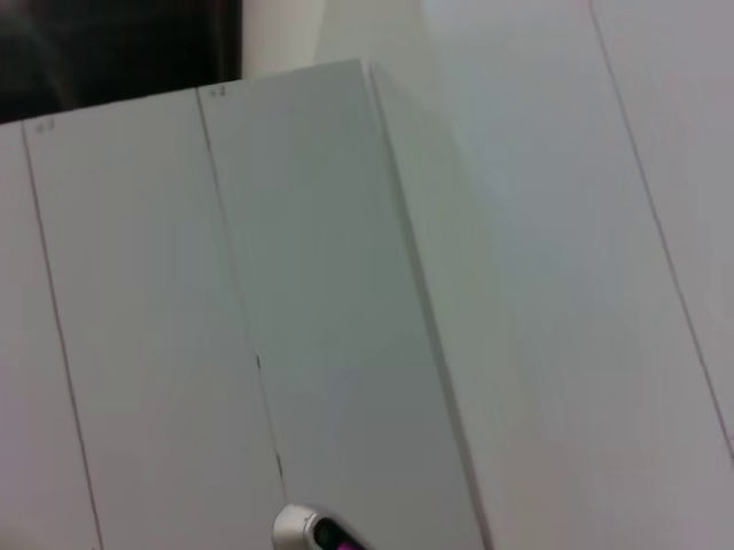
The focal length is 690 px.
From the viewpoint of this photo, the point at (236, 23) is 10 feet away.
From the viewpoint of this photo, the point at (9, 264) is 5 feet away.
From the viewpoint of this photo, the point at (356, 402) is 5 feet away.
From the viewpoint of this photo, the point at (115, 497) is 4 feet away.
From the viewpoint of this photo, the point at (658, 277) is 2 feet away.
